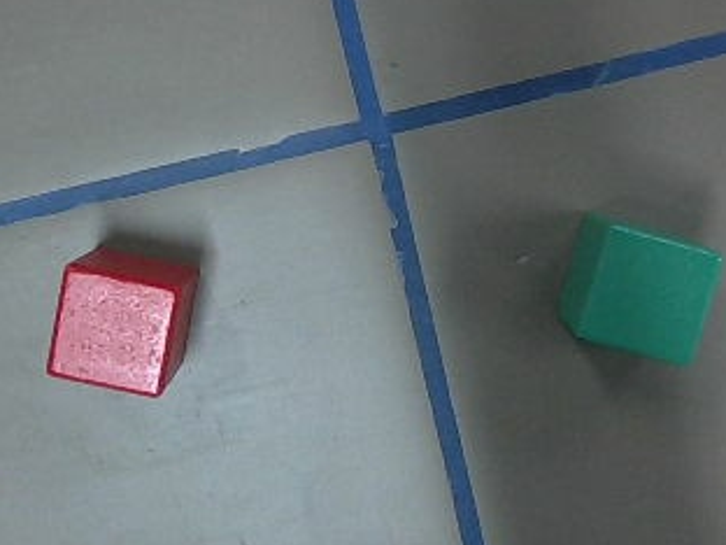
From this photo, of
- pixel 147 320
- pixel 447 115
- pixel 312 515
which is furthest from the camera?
pixel 312 515

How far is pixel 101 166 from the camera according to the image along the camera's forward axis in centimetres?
48.1

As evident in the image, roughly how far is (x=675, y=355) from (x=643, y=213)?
72 millimetres

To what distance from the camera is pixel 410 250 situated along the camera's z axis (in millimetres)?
487

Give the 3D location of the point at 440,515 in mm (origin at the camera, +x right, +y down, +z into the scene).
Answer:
(36, 112, 508)

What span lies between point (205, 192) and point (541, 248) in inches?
6.01

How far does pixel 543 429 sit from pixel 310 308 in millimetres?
120

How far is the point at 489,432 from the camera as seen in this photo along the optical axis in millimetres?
501

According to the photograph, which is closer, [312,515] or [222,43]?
[222,43]

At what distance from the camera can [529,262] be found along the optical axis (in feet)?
1.600

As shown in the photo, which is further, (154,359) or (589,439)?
(589,439)

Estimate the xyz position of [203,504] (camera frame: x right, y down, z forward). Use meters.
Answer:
(-0.074, 0.108, 0.507)

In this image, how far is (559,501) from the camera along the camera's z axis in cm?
50.7

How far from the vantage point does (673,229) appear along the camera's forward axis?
48.5 cm

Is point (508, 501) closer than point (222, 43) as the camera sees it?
No

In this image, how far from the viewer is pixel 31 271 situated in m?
0.489

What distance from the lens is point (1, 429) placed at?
0.502 meters

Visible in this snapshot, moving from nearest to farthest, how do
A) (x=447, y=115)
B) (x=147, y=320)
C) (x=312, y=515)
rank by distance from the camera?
(x=147, y=320)
(x=447, y=115)
(x=312, y=515)

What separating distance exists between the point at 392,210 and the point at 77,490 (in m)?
0.196

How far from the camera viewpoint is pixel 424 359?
49.6 cm

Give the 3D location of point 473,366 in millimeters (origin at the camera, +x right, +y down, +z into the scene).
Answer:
(50, 43, 496)

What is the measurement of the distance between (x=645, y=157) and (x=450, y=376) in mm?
131

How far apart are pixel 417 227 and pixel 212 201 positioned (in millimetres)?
93
